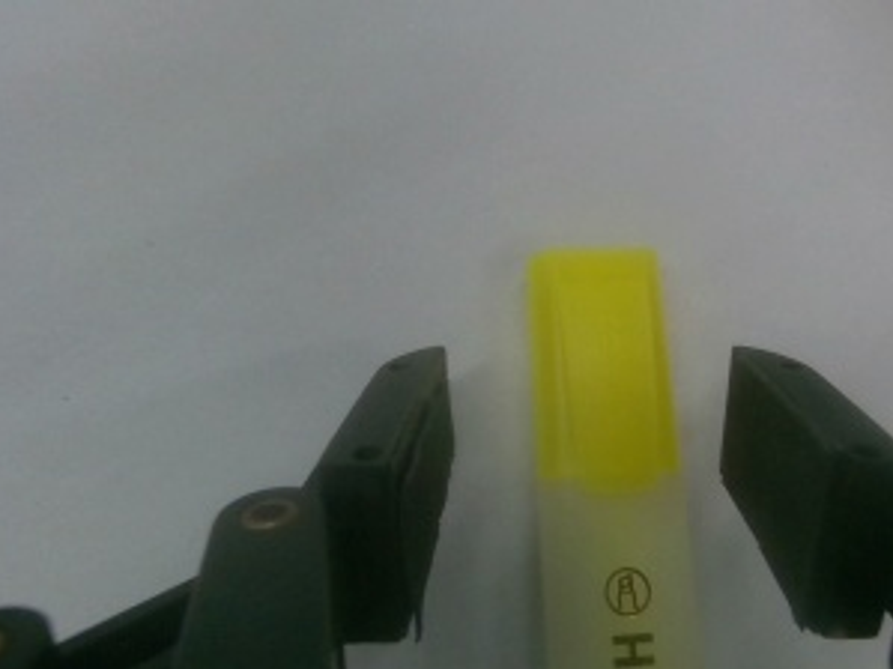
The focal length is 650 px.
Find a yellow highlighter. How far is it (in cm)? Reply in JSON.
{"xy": [610, 494], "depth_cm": 10.5}
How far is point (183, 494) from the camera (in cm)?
11.2
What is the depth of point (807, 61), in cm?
14.1
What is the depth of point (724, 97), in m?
0.14
